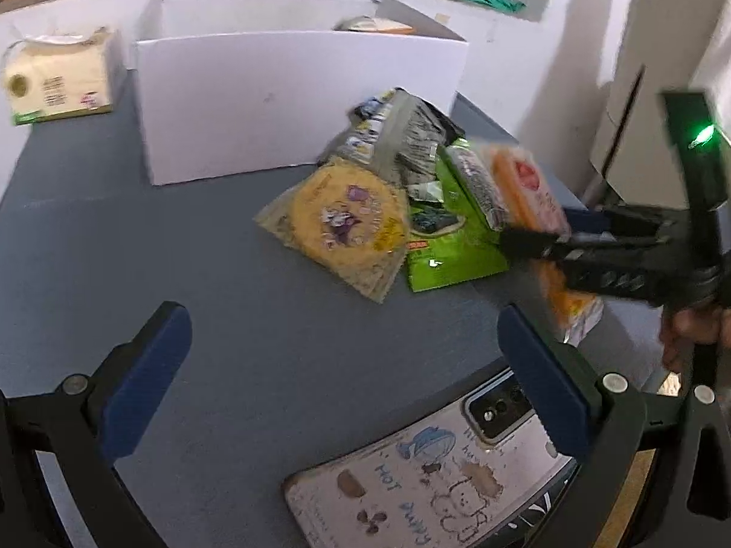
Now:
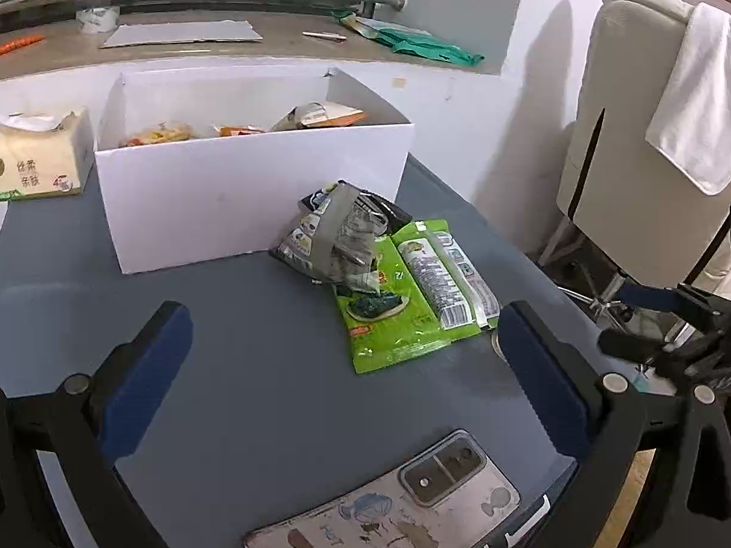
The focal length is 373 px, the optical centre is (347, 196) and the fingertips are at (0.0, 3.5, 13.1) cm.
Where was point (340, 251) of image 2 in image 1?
[404, 158]
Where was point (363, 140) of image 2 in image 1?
[417, 51]
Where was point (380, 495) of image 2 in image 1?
[443, 429]
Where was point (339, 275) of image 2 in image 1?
[400, 185]
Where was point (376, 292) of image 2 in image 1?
[439, 202]
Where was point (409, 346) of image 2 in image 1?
[469, 266]
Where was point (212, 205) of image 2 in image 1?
[259, 106]
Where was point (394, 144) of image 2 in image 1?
[448, 60]
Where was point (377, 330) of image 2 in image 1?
[436, 246]
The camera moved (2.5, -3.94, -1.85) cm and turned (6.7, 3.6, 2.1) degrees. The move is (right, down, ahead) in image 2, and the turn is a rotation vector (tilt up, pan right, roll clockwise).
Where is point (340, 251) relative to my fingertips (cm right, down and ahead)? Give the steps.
Same point in image 1: (404, 158)
Lens distortion: small
Without the rotation = (404, 158) rotated by (-6.7, -3.6, -2.1) degrees = (379, 200)
Disparity in y = 200 - 251 = -51 px
Pixels from centre = 200 - 196 = 4 px
Depth = (focal length * move down - pixels from centre * move ahead) / disparity = (373 * (-3.94) - 4 * (-1.85)) / (-51) = (-1469.62 - (-7.4)) / (-51) = -1462.22 / (-51) = 28.7 cm
Right of the camera = (x - centre x) * depth / focal length = (340 - 347) * 28.7 / 373 = -0.5 cm
Down from the camera = (y - centre y) * depth / focal length = (251 - 196) * 28.7 / 373 = 4.2 cm
Offset = (right, down, depth) - fingertips = (-0.5, 4.2, 28.7) - (0.0, 3.5, 13.1) = (-0.5, 0.7, 15.6) cm
Would the fingertips close on that exact spot? no
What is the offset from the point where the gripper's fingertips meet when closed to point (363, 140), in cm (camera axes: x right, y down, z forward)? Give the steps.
Same point in image 1: (417, 51)
Lens distortion: too large to triangulate
Depth by eye ~ 32.4 cm
Right of the camera = (x - centre x) * depth / focal length = (363 - 347) * 32.4 / 373 = 1.4 cm
Down from the camera = (y - centre y) * depth / focal length = (140 - 196) * 32.4 / 373 = -4.9 cm
Offset = (right, down, depth) - fingertips = (1.4, -4.9, 32.4) - (0.0, 3.5, 13.1) = (1.4, -8.4, 19.3) cm
Would the fingertips close on that exact spot? no
